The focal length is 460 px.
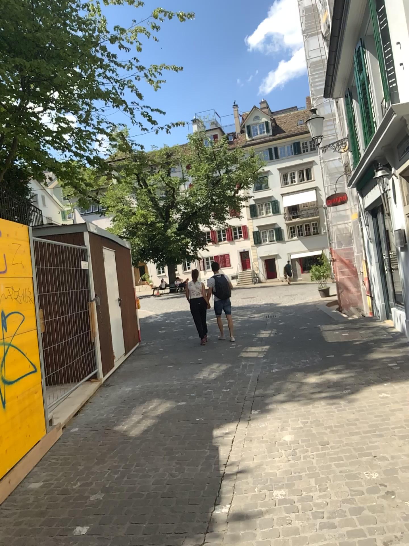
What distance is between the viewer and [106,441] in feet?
14.3

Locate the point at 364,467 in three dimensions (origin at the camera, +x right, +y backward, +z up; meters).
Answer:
(1.06, -3.06, -1.31)

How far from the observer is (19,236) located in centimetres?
405

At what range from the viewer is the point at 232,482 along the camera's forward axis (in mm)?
3203

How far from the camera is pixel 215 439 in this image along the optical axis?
405 centimetres

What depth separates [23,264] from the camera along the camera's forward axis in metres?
4.05

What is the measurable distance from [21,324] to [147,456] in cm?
155

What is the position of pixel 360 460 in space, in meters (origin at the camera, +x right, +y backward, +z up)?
(1.07, -3.17, -1.31)

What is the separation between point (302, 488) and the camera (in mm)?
2932

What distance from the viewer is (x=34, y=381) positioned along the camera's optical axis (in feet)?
13.5

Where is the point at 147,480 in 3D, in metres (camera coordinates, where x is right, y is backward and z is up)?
(-0.44, -3.44, -1.56)

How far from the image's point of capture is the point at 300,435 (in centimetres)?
380

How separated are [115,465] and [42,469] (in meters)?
0.63

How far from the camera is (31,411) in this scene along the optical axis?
404 centimetres
